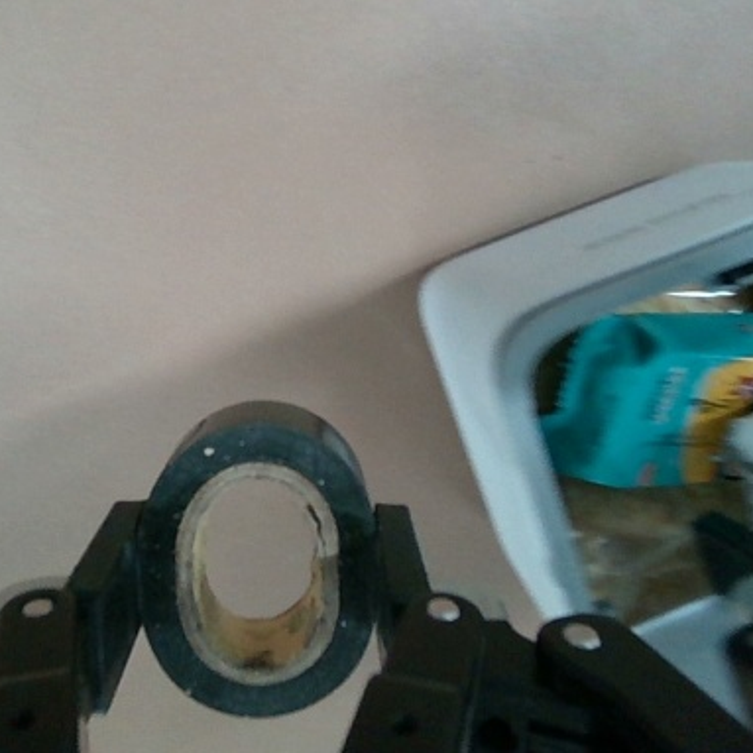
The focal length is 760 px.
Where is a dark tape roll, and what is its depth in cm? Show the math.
Pixel: (242, 665)
Edge pixels: (138, 558), (372, 558)
Size in the image = 372 - 138 = 234 px
Actual size ~ 4.4 cm
Distance from the camera = focal length * actual size / size in the image = 760 * 4.4 / 234 = 14.3 cm
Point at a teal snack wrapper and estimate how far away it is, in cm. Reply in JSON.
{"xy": [657, 384], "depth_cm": 21.1}
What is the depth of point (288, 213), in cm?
30.7
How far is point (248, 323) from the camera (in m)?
0.314
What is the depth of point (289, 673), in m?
0.138
